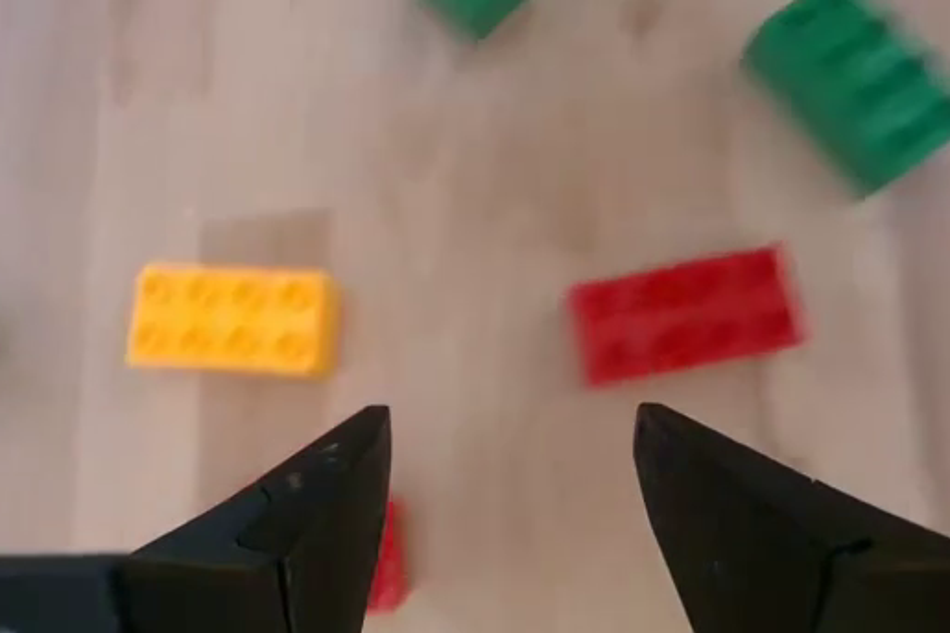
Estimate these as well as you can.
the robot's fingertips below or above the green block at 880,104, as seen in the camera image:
below
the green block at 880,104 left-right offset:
right by 4.5 inches
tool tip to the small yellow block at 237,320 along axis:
3.3 inches
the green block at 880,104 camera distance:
6.9 inches
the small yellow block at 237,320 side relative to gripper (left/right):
left
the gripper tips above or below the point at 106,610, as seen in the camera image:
above
